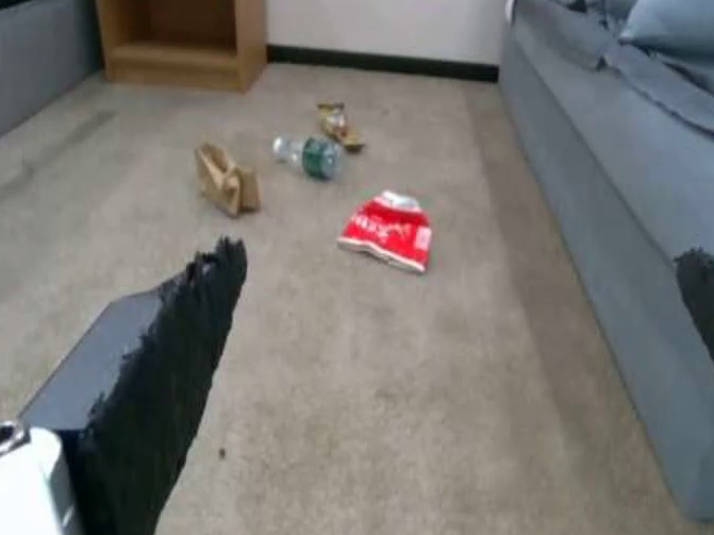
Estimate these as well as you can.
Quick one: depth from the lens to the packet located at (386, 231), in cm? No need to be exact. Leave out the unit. 94
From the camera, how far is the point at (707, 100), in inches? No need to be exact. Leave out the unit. 22
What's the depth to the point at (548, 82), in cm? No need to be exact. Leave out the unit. 104
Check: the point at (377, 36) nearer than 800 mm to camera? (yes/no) No
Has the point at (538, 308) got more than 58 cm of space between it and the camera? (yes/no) Yes
